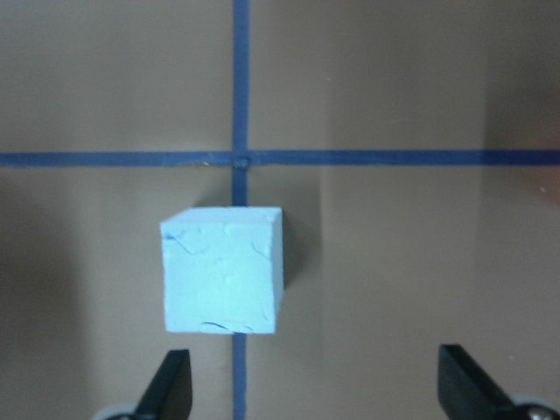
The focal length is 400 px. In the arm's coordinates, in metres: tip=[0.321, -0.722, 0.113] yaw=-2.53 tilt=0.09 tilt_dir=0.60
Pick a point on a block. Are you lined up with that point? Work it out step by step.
Block: at (222, 251)
Going straight down, the gripper lands at: (315, 282)
Error right in the picture ≈ -0.048 m
Error up in the picture ≈ 0.032 m
Picture right, in the arm's axes = (cos(yaw), sin(yaw)) = (cos(-2.53), sin(-2.53)) = (-0.819, -0.574)
Picture up, in the arm's axes = (-sin(yaw), cos(yaw)) = (0.574, -0.819)
Move = error right × picture right + error up × picture up = -0.048 × (-0.819, -0.574) + 0.032 × (0.574, -0.819) = (0.058, 0.001) m
Goal = tip + move = (0.321, -0.722) + (0.058, 0.001) = (0.379, -0.721) m
Length of the move = √(0.058² + 0.001²) = 0.058 m
Lined up (within 0.02 m)? 0.058 ≥ 0.02, so no
